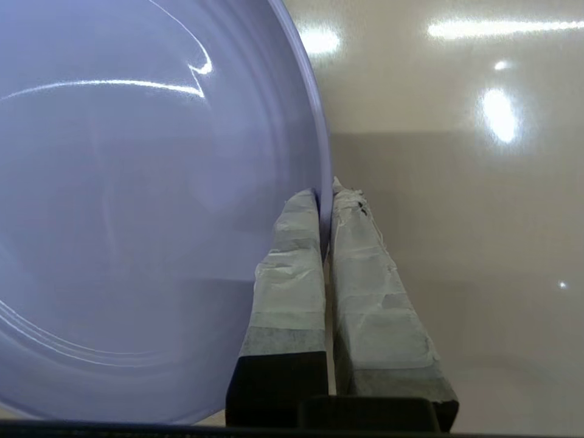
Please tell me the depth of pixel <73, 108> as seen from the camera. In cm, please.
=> The estimated depth of pixel <73, 108> from the camera is 17.9 centimetres.
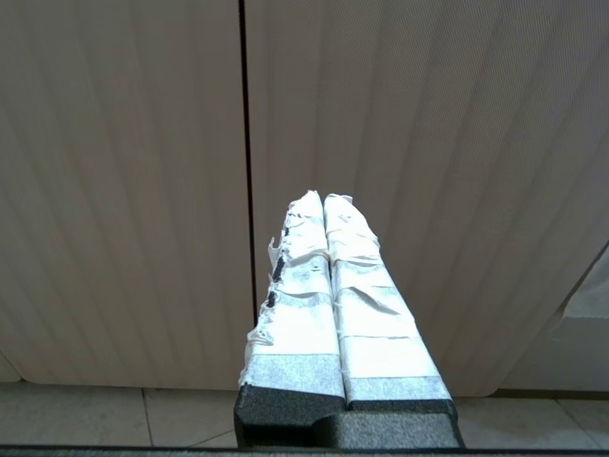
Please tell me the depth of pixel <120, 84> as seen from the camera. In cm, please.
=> The estimated depth of pixel <120, 84> from the camera is 33.9 centimetres.
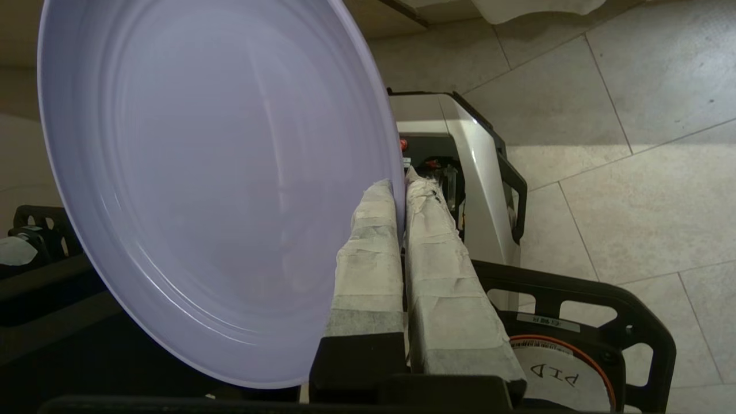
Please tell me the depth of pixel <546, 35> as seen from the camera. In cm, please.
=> The estimated depth of pixel <546, 35> from the camera is 92.0 centimetres.
